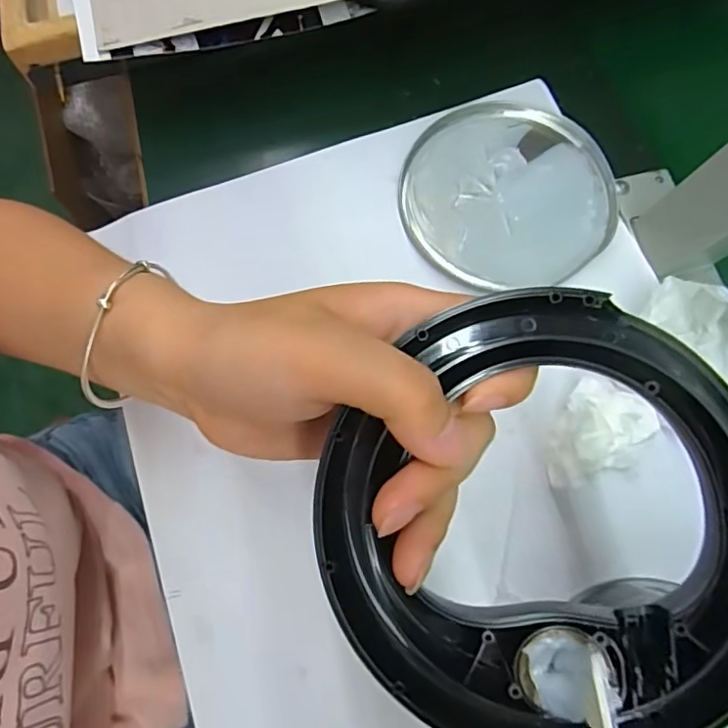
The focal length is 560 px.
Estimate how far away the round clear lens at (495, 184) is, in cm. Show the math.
Opposite edges: (398, 196), (617, 196)
True size: about 14.1 cm
Apparent size = 617 - 398 = 219 px
Distance from the camera = focal length * true size / apparent size = 560 * 14.1 / 219 = 36.1 cm
